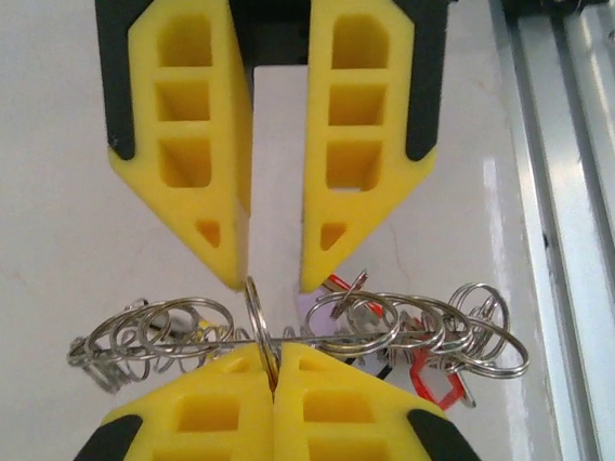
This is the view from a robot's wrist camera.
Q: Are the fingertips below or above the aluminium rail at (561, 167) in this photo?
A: The fingertips appear below the aluminium rail at (561, 167) in the photo.
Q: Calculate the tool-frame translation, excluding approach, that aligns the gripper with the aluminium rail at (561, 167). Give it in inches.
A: It's 7.2 in right and 0.8 in down in the gripper's frame.
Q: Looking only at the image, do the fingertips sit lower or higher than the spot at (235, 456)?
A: In the image, the fingertips appear higher than the spot at (235, 456).
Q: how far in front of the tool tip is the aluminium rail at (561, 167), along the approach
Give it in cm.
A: 18.7 cm or so.
